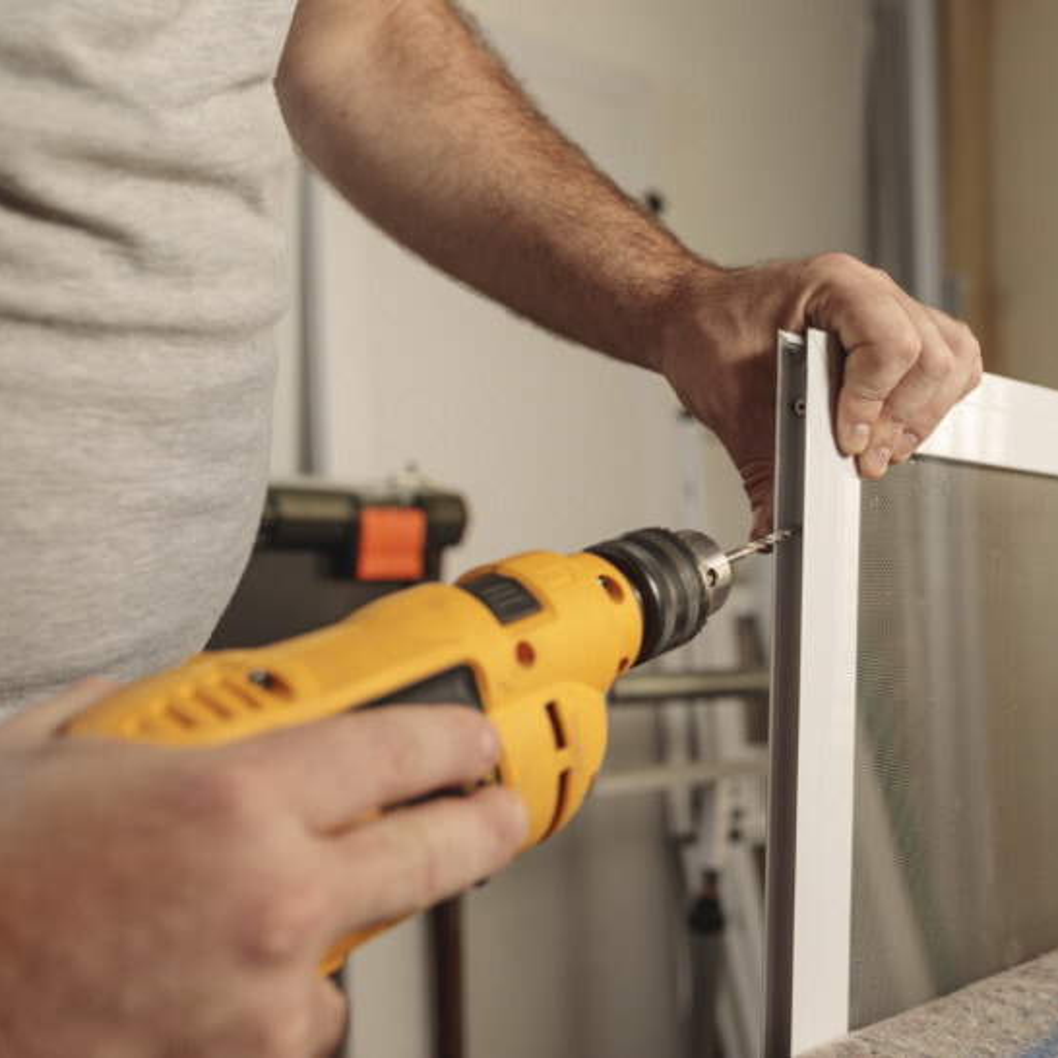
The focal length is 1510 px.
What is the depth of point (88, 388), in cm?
61.1
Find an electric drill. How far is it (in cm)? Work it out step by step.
Pixel: (462, 657)
Edges: (72, 733), (781, 535)
Span in pixels = sqrt((781 - 72)**2 + (733 - 535)**2) = 736 px
Actual span ~ 28.3 cm
Distance from the camera = focal length * actual span / span in pixels = 1510 * 28.3 / 736 = 58.1 cm
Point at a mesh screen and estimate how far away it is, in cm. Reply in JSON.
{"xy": [1053, 717], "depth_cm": 84.9}
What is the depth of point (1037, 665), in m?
0.84
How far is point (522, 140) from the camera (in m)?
0.88
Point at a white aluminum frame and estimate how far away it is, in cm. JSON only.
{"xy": [830, 628], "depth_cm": 67.8}
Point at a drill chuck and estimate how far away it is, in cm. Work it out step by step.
Pixel: (671, 582)
Edges: (648, 529), (692, 638)
Span in pixels = sqrt((692 - 648)**2 + (638 - 529)**2) = 118 px
Actual span ~ 5.1 cm
Distance from the camera = focal length * actual span / span in pixels = 1510 * 5.1 / 118 = 65.3 cm
